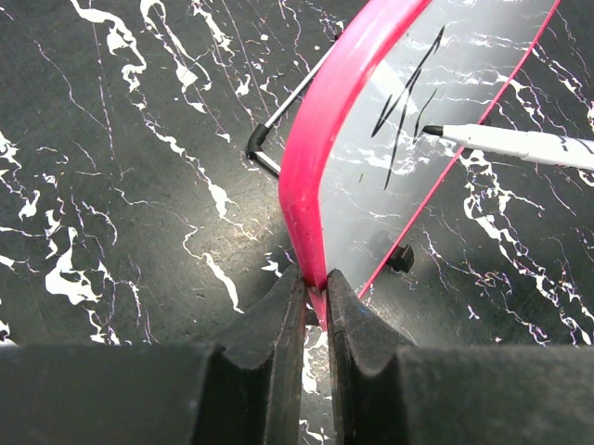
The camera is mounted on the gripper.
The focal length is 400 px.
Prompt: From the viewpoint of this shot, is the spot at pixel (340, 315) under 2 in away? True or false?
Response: False

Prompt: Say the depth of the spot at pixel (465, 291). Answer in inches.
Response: 13.9 in

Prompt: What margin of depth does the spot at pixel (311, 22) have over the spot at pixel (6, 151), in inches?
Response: 2.6 in

